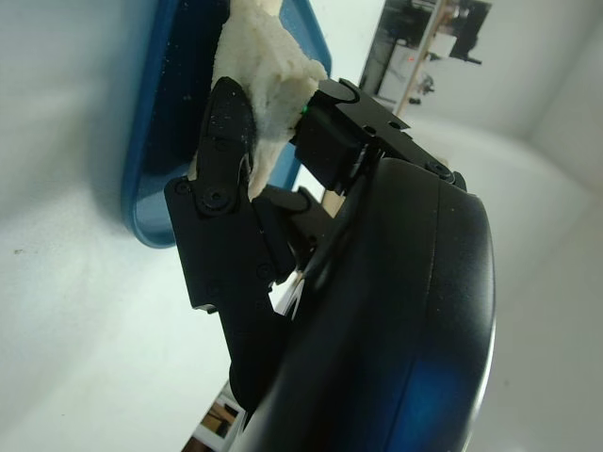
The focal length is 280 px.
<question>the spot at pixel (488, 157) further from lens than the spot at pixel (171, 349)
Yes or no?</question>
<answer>Yes</answer>
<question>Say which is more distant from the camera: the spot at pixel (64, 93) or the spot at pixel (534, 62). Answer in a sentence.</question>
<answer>Between the spot at pixel (64, 93) and the spot at pixel (534, 62), the greater distance from the camera belongs to the spot at pixel (534, 62).</answer>
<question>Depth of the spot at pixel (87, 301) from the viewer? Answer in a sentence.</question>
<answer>Relative to the camera, the spot at pixel (87, 301) sits at a depth of 0.15m.</answer>
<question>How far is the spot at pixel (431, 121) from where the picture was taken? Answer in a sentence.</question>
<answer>In camera coordinates, the spot at pixel (431, 121) has a depth of 3.54m.</answer>
